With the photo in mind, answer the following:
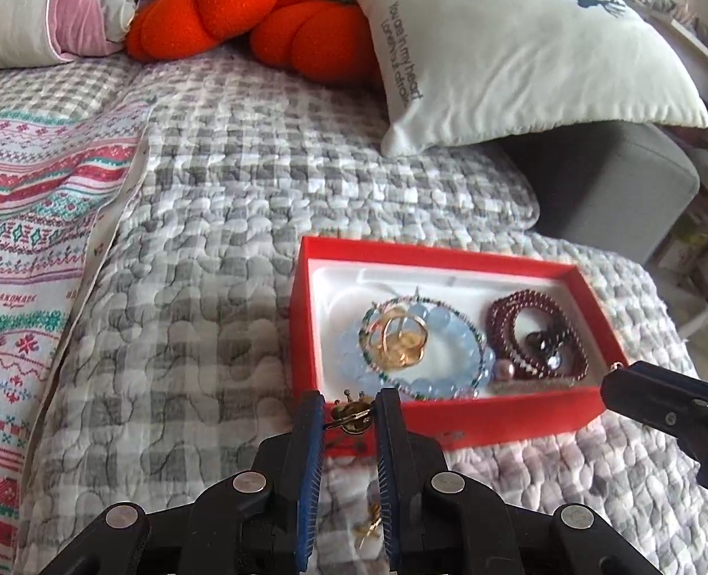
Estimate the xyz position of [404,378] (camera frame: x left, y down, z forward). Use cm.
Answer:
(-2.2, 4.0, 18.2)

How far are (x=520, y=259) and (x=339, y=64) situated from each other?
40.7 centimetres

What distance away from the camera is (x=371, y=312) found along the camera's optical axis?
194 millimetres

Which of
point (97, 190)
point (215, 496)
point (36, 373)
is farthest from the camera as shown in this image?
point (97, 190)

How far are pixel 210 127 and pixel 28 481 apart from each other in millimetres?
365

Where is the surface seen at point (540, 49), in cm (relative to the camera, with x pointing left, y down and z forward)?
(-19.2, -24.7, 34.9)

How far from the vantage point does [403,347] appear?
0.189 metres

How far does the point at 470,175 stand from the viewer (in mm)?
440

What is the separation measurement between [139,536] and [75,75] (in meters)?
0.722

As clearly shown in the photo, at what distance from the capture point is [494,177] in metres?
0.459

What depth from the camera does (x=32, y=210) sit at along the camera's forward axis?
276 mm

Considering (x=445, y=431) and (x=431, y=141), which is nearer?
(x=445, y=431)

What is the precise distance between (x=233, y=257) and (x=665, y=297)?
1215 millimetres

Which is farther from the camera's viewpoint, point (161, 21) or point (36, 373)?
point (161, 21)

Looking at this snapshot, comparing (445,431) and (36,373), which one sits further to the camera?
(36,373)

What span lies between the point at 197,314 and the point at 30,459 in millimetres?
141

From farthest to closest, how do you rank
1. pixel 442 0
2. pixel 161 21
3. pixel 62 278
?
pixel 161 21, pixel 442 0, pixel 62 278

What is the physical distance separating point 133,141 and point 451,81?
0.320 m

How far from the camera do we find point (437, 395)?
169mm

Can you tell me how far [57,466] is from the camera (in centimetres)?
15.1

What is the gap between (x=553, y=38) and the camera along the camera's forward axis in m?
0.346

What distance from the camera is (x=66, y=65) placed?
1.712ft

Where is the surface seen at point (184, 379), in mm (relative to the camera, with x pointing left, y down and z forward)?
(85, 46, 195)
